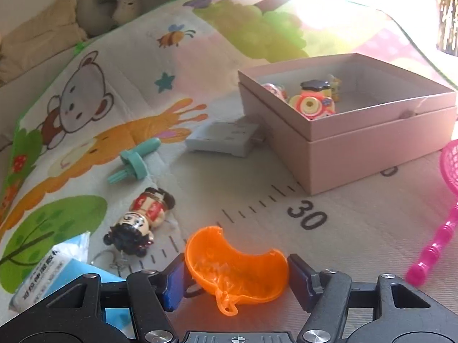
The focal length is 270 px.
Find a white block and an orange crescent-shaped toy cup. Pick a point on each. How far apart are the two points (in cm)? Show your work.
White block: pixel (225, 135), depth ≈ 29.7 cm
Orange crescent-shaped toy cup: pixel (236, 273), depth ≈ 13.8 cm
Gap across the image ≈ 10.9 cm
Depth gap = 29.7 − 13.8 = 15.9 cm
Straight-line distance = √(gap across the image² + depth gap²) = √(10.9² + 15.9²) = 19.3 cm
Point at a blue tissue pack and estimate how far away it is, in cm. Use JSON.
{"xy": [54, 273], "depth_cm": 13.7}
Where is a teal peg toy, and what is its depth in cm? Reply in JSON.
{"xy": [134, 165], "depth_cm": 27.1}
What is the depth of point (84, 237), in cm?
18.1
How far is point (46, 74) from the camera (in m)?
0.84
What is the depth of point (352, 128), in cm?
19.2
